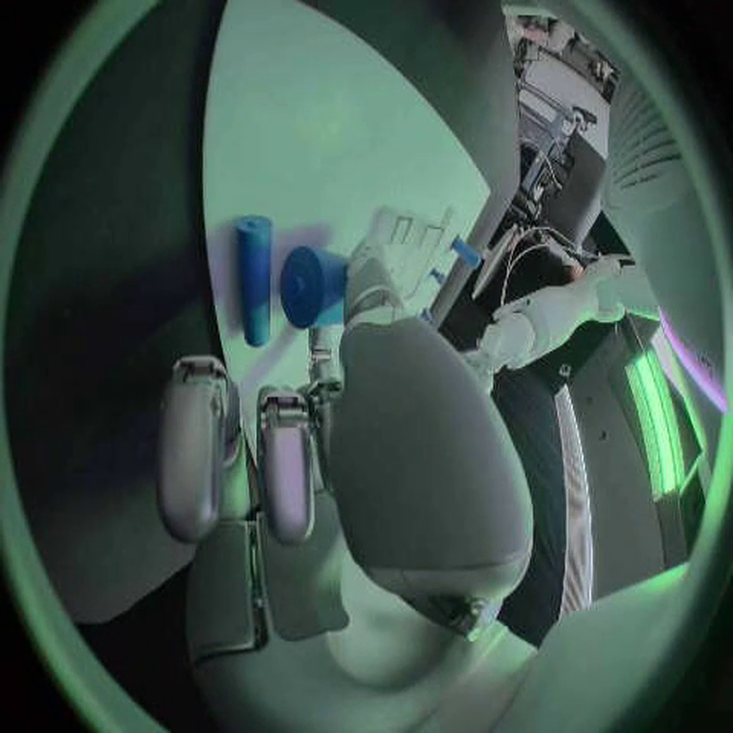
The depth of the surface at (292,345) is 14.3 cm.
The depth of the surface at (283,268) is 9.9 cm.
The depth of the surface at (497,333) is 33.7 cm.
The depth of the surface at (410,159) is 10.9 cm.
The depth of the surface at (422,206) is 15.3 cm.
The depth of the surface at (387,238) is 13.6 cm.
